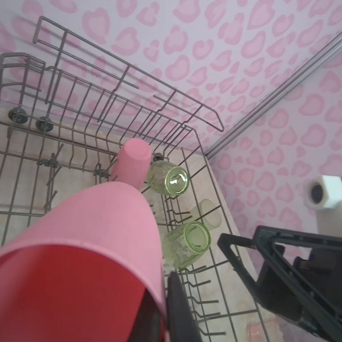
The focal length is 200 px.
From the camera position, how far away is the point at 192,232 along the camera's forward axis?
43.9 centimetres

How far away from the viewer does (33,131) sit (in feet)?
1.432

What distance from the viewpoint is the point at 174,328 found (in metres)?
0.064

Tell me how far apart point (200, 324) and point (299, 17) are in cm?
77.2

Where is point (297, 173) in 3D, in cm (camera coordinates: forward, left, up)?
(72.0, -43.3, -0.7)

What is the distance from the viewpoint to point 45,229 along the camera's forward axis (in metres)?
0.070

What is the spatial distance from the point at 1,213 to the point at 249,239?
397 millimetres

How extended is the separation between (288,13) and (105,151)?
0.585 m

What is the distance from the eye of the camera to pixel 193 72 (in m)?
0.588

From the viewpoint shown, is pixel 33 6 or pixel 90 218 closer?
pixel 90 218

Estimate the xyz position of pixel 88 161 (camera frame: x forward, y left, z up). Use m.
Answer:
(0.505, 0.208, 0.024)

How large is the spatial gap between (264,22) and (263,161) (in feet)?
1.436

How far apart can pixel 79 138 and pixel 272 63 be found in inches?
24.56

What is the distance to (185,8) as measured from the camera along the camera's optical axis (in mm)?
447

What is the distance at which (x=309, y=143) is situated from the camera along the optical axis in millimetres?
703

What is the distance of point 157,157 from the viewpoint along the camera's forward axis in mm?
653

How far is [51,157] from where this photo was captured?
1.394 feet

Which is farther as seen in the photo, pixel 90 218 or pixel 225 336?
pixel 225 336

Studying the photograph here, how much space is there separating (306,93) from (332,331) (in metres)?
0.768

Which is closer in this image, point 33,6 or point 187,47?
point 33,6

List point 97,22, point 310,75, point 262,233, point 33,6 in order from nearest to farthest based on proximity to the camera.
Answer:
point 262,233 < point 33,6 < point 97,22 < point 310,75

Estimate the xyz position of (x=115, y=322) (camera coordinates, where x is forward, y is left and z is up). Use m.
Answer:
(0.115, 0.032, -0.080)

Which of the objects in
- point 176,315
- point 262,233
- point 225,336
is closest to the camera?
point 176,315
